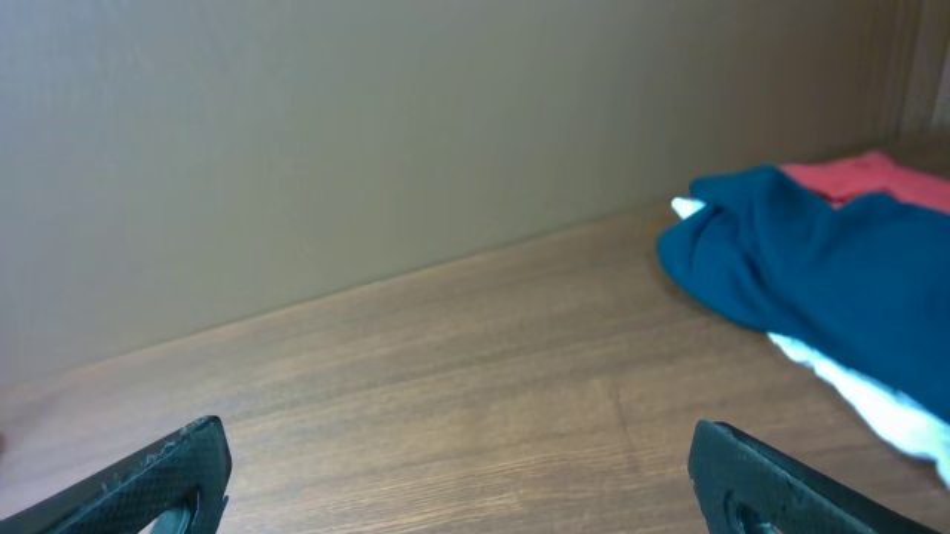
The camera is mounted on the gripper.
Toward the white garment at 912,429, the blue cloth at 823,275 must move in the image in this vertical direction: down.
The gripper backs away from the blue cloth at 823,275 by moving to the left.
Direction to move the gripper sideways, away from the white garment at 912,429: left.
